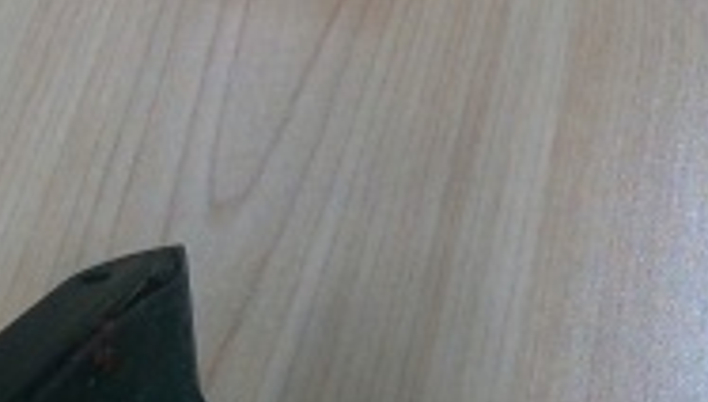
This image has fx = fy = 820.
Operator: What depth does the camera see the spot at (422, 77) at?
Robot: 0.13 m.
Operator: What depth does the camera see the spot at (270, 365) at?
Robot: 0.11 m.
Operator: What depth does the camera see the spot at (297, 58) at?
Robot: 0.14 m.
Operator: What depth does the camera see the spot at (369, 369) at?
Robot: 0.11 m.
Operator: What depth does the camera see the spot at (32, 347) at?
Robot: 0.08 m.
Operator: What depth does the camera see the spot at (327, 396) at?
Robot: 0.11 m.
